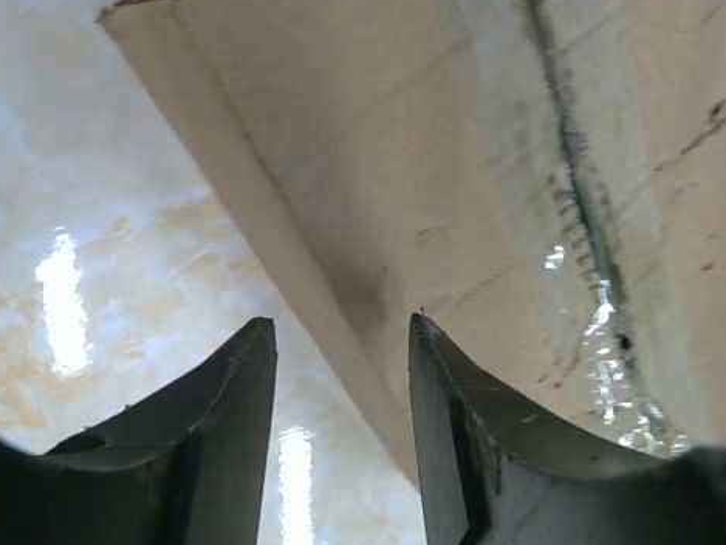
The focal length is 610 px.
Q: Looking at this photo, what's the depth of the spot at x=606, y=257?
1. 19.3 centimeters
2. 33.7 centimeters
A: 1.
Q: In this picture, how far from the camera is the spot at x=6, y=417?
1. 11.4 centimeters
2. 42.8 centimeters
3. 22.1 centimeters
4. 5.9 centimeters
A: 3.
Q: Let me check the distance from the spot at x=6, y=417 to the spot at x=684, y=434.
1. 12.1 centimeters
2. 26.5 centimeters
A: 2.
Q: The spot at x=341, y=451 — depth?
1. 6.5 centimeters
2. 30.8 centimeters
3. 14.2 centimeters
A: 2.
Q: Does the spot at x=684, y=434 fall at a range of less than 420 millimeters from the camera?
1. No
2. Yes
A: 2.
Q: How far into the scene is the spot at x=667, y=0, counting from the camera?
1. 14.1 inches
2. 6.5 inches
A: 2.
